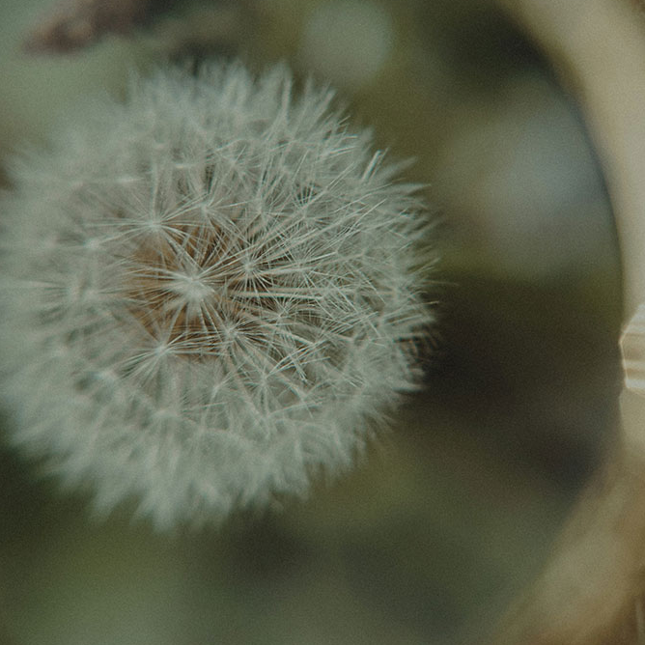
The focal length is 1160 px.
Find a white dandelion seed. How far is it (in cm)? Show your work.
Position in the image: (200, 293)
Edge pixels: (4, 423), (397, 163)
Size in the image = sqrt((397 - 4)^2 + (423 - 163)^2) = 471 px
Real size: about 4.4 cm
Depth = focal length * real size / size in the image = 1160 * 4.4 / 471 = 10.8 cm
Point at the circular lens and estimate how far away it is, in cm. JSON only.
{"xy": [208, 315], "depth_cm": 11.0}
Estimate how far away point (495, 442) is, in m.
0.10
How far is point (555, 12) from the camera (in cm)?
10.1
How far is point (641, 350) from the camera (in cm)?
10.1
